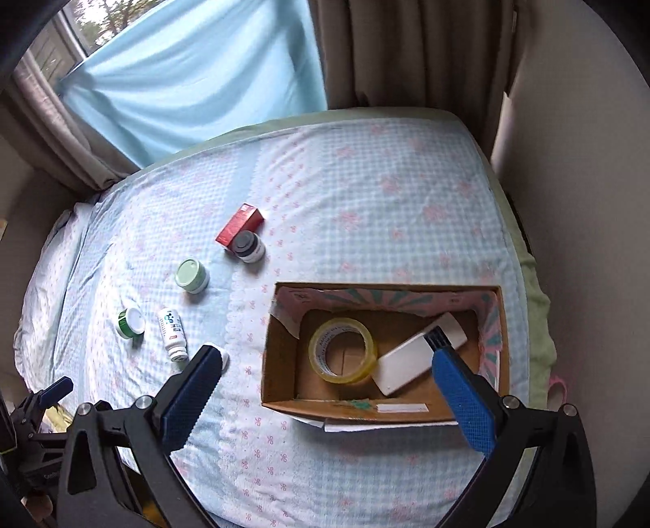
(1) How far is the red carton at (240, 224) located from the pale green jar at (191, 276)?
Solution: I'd say 14.8 centimetres.
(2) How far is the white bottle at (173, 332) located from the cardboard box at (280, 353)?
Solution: I'd say 25.5 centimetres.
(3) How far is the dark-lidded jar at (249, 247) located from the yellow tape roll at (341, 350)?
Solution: I'd say 24.8 centimetres.
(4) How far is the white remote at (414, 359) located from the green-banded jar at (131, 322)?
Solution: I'd say 60.1 centimetres.
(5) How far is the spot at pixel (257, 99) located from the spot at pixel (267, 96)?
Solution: I'd say 4.1 centimetres.
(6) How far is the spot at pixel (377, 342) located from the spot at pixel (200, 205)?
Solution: I'd say 53.8 centimetres.
